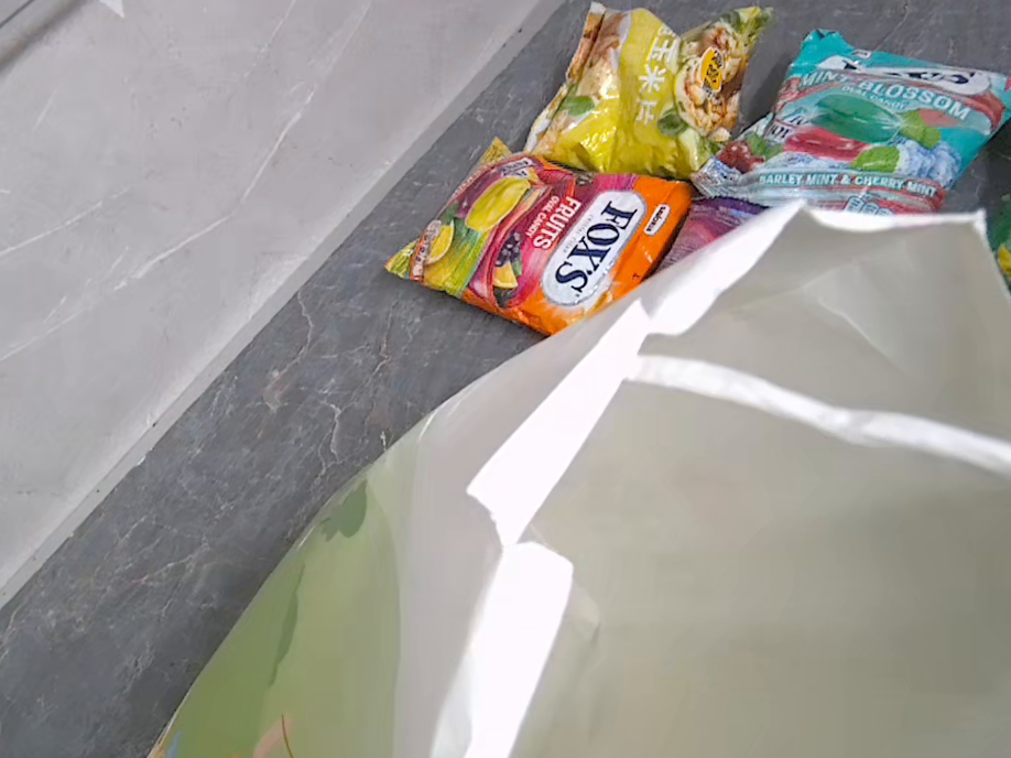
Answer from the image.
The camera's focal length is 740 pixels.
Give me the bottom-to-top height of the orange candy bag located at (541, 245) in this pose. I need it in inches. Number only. 1.4
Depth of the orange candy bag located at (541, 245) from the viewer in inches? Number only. 18.3
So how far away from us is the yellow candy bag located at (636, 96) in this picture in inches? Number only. 19.3
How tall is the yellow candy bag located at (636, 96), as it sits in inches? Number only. 2.4
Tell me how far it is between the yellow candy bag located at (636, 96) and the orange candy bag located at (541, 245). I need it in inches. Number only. 4.9
